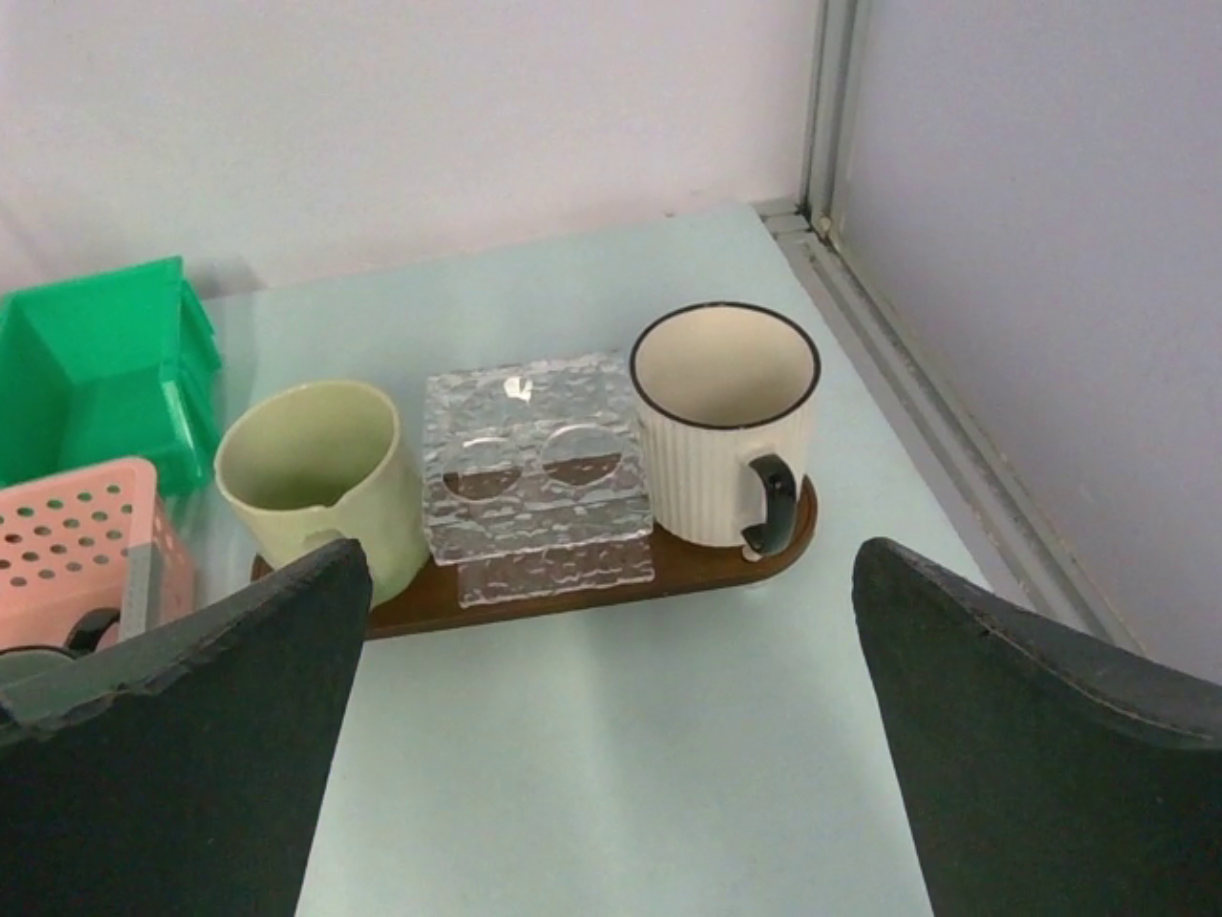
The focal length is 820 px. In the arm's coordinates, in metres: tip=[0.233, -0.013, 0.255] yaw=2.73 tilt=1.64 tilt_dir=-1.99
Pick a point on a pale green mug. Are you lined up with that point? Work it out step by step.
Pale green mug: at (319, 478)
Where the gripper would land, going straight down: below the image
Offset right in the image: about -0.173 m
Offset up in the image: about 0.199 m
Image right, in the arm's axes = (cos(yaw), sin(yaw)) = (cos(2.73), sin(2.73)) = (-0.916, 0.400)
Image up, in the arm's axes = (-sin(yaw), cos(yaw)) = (-0.400, -0.916)
Move = offset right * image right + offset up * image up = -0.173 * (-0.916, 0.400) + 0.199 * (-0.400, -0.916) = (0.079, -0.251) m
New position = tip + move = (0.233, -0.013) + (0.079, -0.251) = (0.312, -0.264) m
Length of the move = sqrt(0.079^2 + (-0.251)^2) = 0.263 m
Lined up (within 0.02 m)? 0.263 >= 0.02, so no
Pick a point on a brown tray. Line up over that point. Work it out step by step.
Brown tray: at (558, 602)
Where the gripper would land, going straight down: below the image
Offset right in the image: about -0.052 m
Offset up in the image: about 0.146 m
Image right, in the arm's axes = (cos(yaw), sin(yaw)) = (cos(2.73), sin(2.73)) = (-0.916, 0.400)
Image up, in the arm's axes = (-sin(yaw), cos(yaw)) = (-0.400, -0.916)
Move = offset right * image right + offset up * image up = -0.052 * (-0.916, 0.400) + 0.146 * (-0.400, -0.916) = (-0.011, -0.155) m
New position = tip + move = (0.233, -0.013) + (-0.011, -0.155) = (0.222, -0.168) m
Length of the move = sqrt((-0.011)^2 + (-0.155)^2) = 0.155 m
Lined up to begin with (within 0.02 m)? 0.155 >= 0.02, so no
